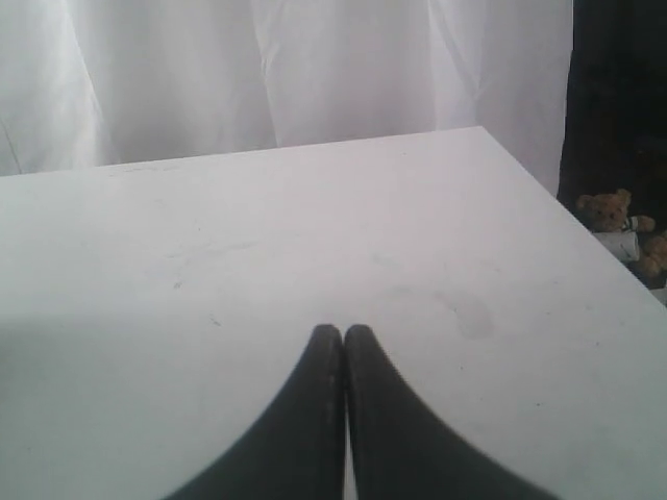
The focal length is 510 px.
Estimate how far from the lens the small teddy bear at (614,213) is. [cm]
approx. 168.7 centimeters

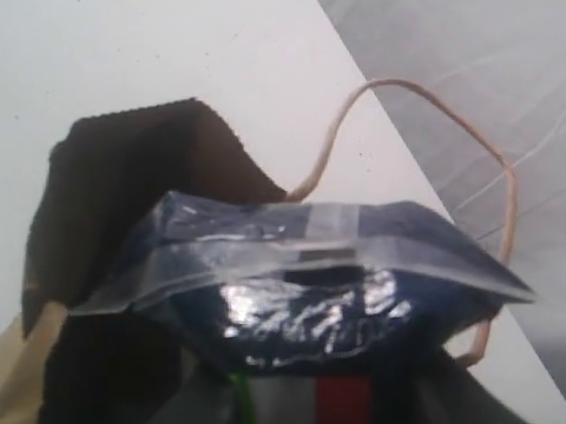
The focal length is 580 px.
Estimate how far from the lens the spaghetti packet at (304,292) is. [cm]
approx. 8.9 centimeters

